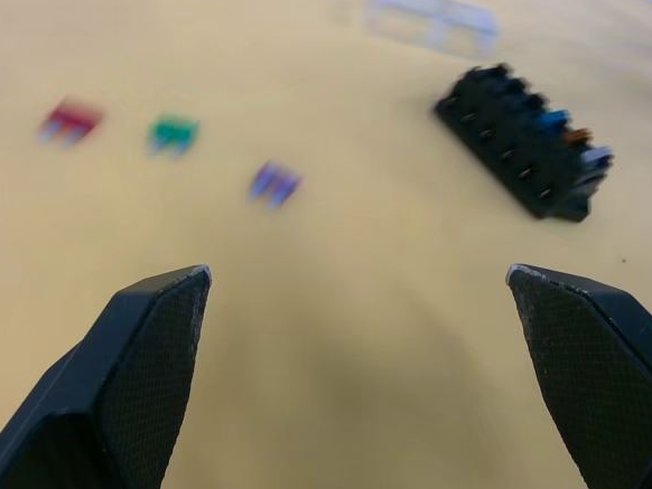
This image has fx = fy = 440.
pixel [564, 303] z distance from camera ... 8 centimeters.
pixel [564, 326] z distance from camera ... 8 centimeters.
pixel [615, 373] z distance from camera ... 7 centimeters.
pixel [136, 485] z distance from camera ... 6 centimeters.
pixel [583, 283] z distance from camera ... 8 centimeters.
pixel [512, 121] z distance from camera ... 24 centimeters.
pixel [184, 389] depth estimate ... 9 centimeters.
